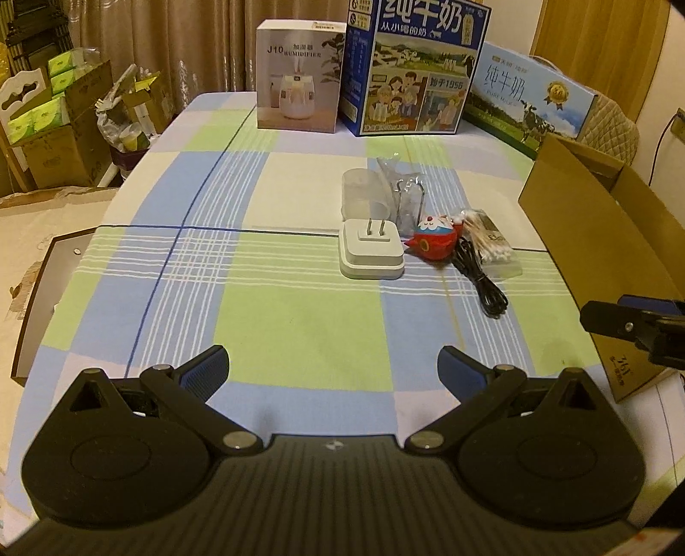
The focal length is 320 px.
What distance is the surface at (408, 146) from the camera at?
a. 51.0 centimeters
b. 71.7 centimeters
a.
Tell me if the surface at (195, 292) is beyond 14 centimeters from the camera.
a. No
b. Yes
b.
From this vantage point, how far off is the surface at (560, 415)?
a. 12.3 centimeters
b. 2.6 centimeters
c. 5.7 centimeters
c.
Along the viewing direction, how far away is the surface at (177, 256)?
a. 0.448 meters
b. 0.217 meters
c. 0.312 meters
c.
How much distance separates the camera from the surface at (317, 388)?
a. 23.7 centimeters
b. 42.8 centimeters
a.
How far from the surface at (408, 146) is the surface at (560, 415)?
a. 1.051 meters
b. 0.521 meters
b.
